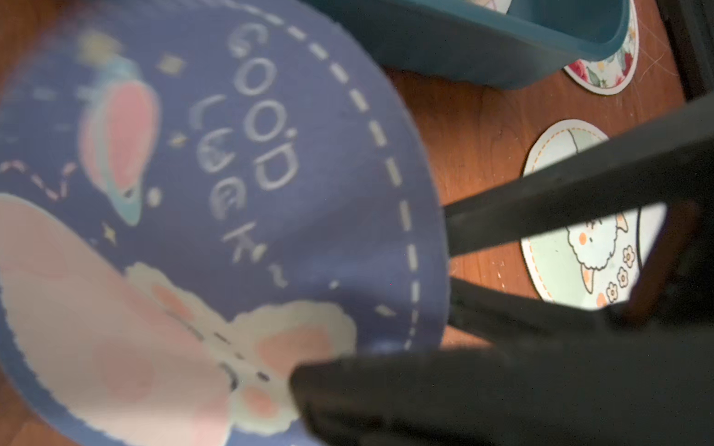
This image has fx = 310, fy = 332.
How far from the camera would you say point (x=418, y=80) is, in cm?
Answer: ~21.1 centimetres
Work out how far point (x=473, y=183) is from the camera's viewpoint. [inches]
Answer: ~8.6 inches
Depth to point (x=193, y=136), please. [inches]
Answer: ~3.5 inches
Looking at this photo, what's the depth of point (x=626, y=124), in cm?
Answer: ~30.5 centimetres
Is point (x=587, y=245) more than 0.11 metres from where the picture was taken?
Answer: yes
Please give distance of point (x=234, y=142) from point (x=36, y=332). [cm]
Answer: ~8.6 centimetres
